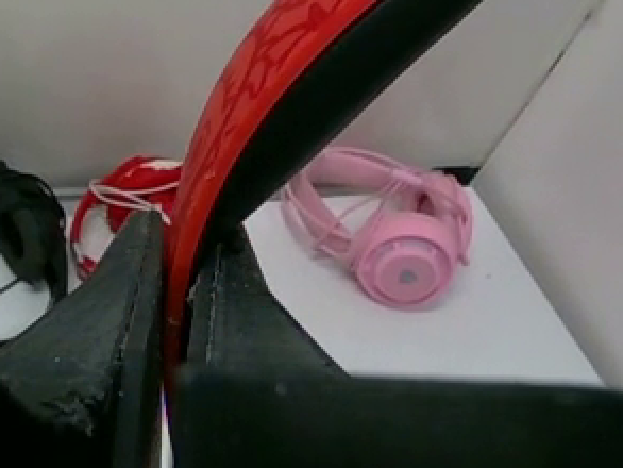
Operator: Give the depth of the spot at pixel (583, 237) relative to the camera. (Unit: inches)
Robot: 38.9in
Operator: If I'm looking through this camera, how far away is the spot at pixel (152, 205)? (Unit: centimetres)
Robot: 76.9cm
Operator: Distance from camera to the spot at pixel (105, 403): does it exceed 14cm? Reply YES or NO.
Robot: NO
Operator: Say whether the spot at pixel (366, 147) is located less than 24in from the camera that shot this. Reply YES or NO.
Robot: NO
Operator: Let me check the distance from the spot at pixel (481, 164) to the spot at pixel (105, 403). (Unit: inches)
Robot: 42.6in
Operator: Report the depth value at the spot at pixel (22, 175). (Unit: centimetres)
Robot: 73.2cm
